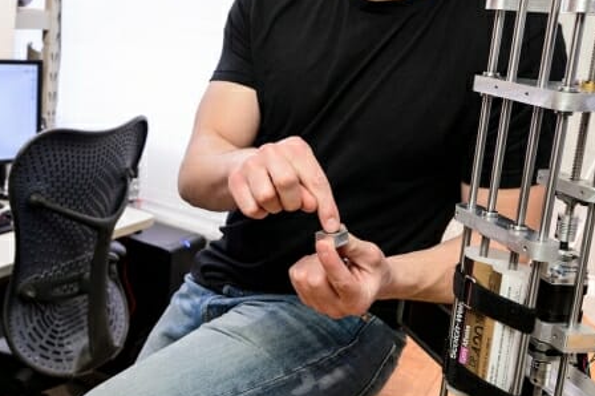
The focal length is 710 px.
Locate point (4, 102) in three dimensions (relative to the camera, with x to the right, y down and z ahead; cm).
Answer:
(-105, -34, 242)

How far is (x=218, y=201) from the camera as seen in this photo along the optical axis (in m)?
1.25

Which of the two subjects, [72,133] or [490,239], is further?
[72,133]

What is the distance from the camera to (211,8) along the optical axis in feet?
9.32

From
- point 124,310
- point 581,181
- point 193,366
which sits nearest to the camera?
point 581,181

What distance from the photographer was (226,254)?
1339 mm

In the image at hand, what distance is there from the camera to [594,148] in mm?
2314

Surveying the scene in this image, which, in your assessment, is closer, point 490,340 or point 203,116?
point 490,340

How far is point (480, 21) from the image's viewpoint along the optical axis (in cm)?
129

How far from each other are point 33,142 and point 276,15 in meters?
0.82

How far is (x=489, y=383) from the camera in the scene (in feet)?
2.68

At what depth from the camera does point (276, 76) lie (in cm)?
133

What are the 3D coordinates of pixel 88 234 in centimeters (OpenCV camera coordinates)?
(-61, 11, 202)

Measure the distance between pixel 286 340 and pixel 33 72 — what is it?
1.78 metres

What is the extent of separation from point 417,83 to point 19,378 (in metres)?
1.46

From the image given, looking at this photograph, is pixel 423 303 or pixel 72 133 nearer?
pixel 423 303

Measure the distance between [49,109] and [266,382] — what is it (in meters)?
2.33

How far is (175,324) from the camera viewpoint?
132cm

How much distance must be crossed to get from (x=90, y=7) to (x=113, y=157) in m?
1.28

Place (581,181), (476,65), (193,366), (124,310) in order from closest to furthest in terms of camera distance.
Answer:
(581,181)
(193,366)
(476,65)
(124,310)

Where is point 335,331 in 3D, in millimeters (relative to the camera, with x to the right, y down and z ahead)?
(53, 211, 1181)

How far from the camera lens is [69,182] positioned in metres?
1.95

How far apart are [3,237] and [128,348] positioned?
1.04 m
